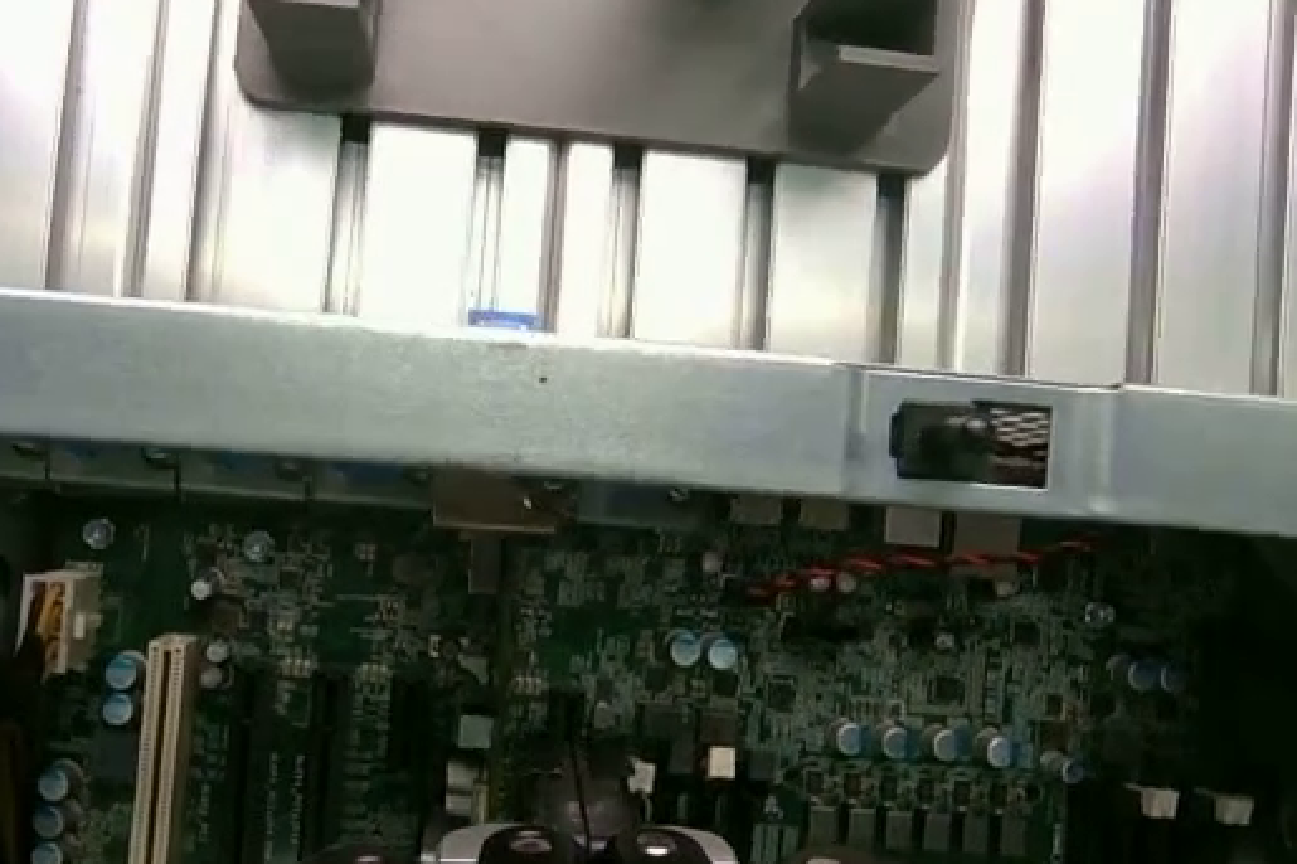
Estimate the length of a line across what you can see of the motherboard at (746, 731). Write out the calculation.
Physical size ≈ 30.8 cm
Edges: (47, 727), (1191, 735)
Size in pixels = √((1191 − 47)² + (735 − 727)²) = 1144 px
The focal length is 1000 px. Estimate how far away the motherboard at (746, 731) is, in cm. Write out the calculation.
Depth = focal length × physical size / size in pixels = 1000 × 30.8 / 1144 = 26.9 cm
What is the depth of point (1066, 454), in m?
0.119
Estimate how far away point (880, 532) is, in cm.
24.5
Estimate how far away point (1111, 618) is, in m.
0.269
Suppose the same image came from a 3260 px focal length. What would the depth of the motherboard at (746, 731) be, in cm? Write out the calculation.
Depth = focal length × physical size / size in pixels = 3260 × 30.8 / 1144 = 87.8 cm
